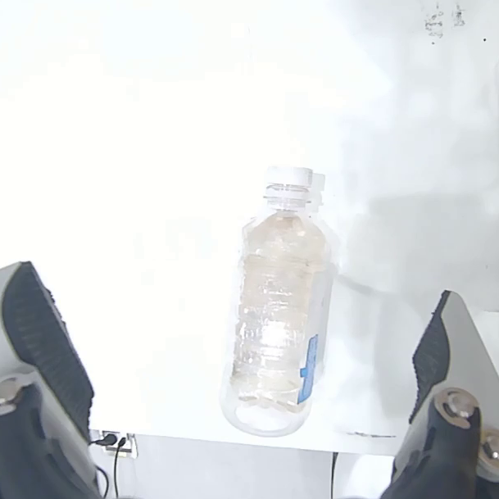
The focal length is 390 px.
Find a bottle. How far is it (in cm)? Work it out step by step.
Pixel: (284, 291)
Endpoints: (264, 435), (299, 168)
Size in the image = sqrt((299 - 264)**2 + (435 - 168)**2) = 269 px
True size ~ 18.3 cm
Distance = focal length * true size / size in the image = 390 * 18.3 / 269 = 26.5 cm
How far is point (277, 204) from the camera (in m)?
0.253
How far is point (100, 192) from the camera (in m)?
0.328
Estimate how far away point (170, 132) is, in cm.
30.3
